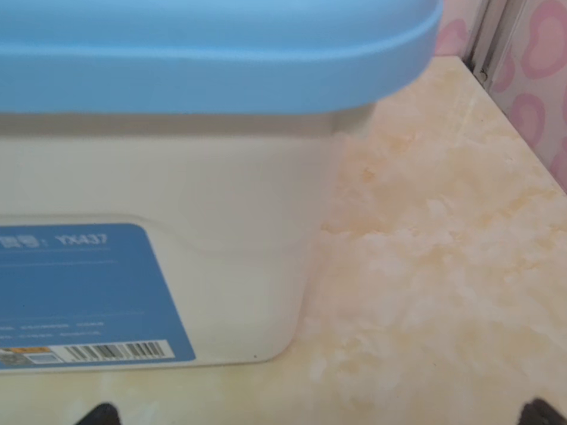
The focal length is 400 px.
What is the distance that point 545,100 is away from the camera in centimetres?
38.6

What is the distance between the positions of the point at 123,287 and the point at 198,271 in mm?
26

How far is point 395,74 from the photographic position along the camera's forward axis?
0.236 feet

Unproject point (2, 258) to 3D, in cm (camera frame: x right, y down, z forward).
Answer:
(-7.9, 1.2, 12.2)

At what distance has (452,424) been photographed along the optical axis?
0.193 metres

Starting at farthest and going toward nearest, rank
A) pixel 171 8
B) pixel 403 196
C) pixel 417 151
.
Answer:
pixel 417 151 → pixel 403 196 → pixel 171 8

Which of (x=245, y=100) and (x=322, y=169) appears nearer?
(x=245, y=100)

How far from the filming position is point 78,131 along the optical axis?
8.6cm

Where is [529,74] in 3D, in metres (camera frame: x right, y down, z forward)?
(0.266, -0.139, 0.403)

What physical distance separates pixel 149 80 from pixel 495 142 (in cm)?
33.6

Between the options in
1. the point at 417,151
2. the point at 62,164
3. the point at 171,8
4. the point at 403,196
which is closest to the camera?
the point at 171,8

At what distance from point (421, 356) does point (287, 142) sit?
169 millimetres

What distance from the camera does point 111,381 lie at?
0.668 ft

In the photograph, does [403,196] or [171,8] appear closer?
[171,8]

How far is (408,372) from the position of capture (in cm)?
20.8

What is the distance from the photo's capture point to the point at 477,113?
0.358 metres

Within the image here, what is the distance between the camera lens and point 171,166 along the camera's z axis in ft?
0.311

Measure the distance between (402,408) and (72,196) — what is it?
174 mm

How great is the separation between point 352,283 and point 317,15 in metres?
0.196

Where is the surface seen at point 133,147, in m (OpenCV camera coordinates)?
(-0.032, -0.013, 0.090)

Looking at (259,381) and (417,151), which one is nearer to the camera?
(259,381)

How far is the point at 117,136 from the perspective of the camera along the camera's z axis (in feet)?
0.287

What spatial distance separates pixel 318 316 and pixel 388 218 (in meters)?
0.087
